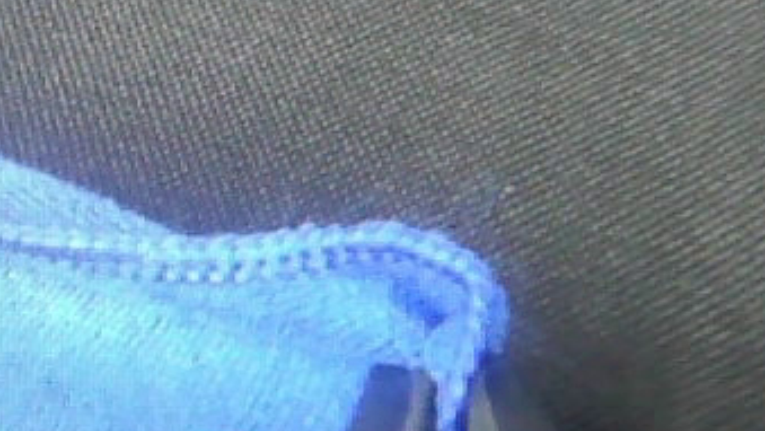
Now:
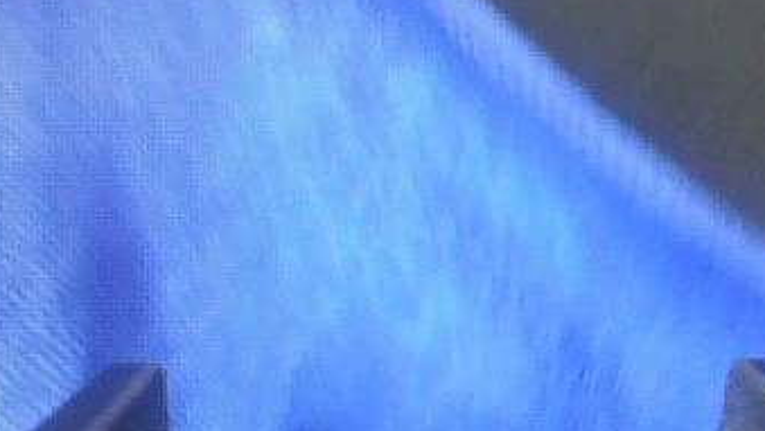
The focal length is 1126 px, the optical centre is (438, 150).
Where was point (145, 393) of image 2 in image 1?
on the gripper
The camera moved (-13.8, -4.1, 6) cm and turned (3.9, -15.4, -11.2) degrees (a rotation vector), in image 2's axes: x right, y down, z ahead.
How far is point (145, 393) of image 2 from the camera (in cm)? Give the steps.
Same point in image 1: it moves with the camera, so can't triangulate
Depth by eye: about 10.9 cm
